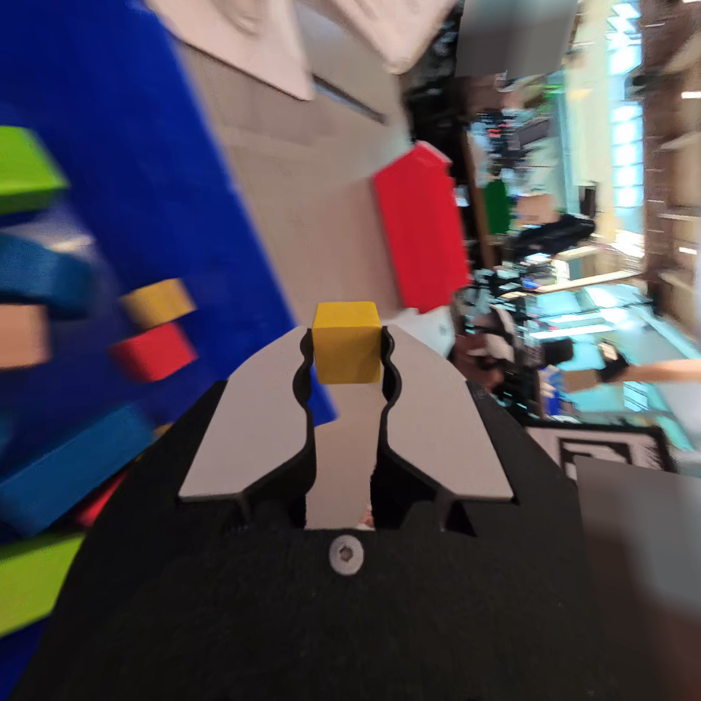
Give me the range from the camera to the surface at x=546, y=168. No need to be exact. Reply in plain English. Close to 4.66 m.
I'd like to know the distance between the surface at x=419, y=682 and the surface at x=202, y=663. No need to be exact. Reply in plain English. 0.03 m or so.
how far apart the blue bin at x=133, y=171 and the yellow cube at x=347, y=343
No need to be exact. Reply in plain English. I'd say 0.18 m.
